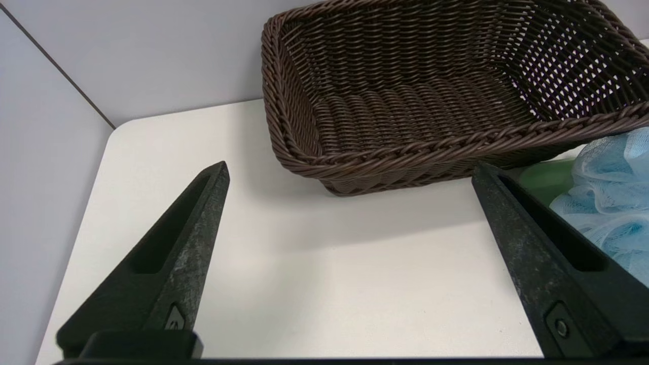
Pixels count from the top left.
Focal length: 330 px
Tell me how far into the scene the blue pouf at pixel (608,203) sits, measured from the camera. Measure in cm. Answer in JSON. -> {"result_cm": 21.0}
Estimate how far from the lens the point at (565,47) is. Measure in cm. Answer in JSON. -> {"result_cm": 30.4}
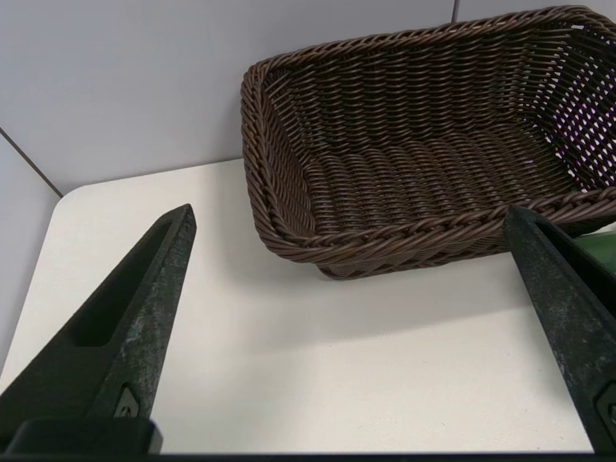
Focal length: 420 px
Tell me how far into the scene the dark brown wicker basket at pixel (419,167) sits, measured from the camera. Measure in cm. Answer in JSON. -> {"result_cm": 37.7}
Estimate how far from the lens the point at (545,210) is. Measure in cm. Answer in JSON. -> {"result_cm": 23.6}
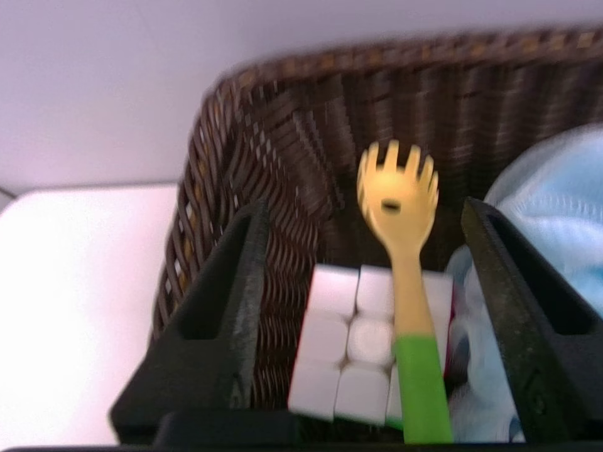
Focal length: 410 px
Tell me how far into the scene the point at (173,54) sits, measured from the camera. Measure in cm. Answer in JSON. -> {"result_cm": 18.9}
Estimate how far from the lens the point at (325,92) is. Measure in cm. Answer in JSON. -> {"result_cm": 17.5}
